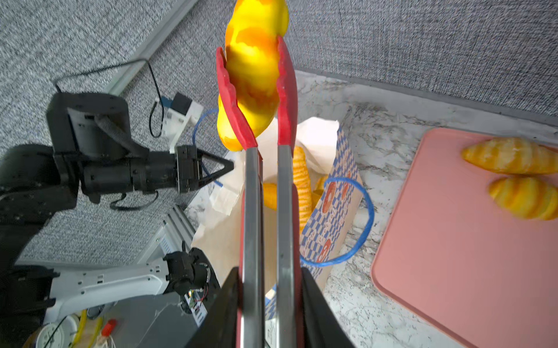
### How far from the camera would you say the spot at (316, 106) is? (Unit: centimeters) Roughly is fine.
Around 68 centimeters

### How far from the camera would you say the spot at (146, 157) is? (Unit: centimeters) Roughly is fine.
Around 27 centimeters

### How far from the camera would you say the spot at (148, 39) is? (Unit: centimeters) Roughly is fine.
Around 52 centimeters

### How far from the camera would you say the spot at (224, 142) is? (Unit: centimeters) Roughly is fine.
Around 14 centimeters

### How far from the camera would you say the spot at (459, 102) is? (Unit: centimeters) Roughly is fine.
Around 49 centimeters

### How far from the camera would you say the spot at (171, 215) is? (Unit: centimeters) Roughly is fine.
Around 77 centimeters

